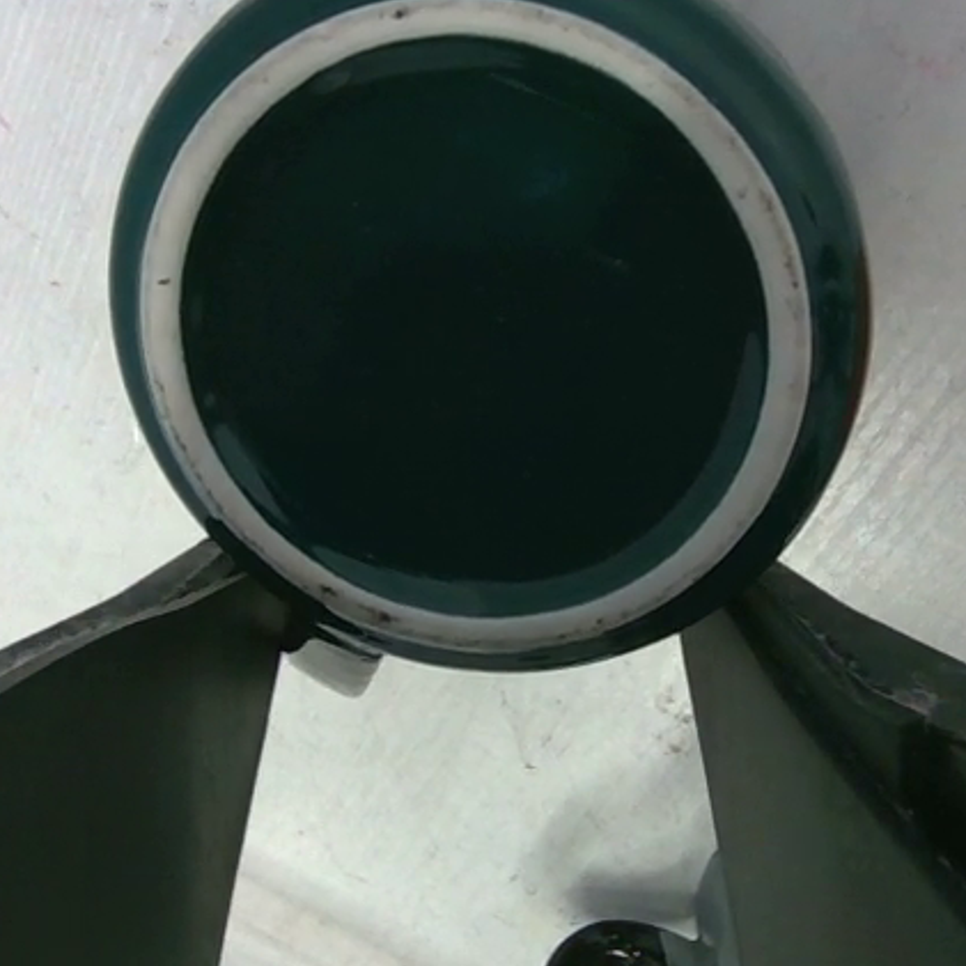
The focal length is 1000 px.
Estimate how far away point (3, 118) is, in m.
0.190
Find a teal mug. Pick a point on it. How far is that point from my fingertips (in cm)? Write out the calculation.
Where the fingertips would meet: at (479, 545), depth ≈ 14.9 cm
Teal mug: at (489, 258), depth ≈ 10.1 cm
Forward = object depth − fingertip depth = 10.1 − 14.9 = -4.8 cm
Right of the fingertips ≈ 0.2 cm
Down from the fingertips ≈ -3.5 cm
Distance = √(forward² + right² + down²) = √((-4.8)² + 0.2² + (-3.5)²) = 5.9 cm
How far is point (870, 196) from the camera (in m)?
0.170
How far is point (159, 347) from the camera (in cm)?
10.6
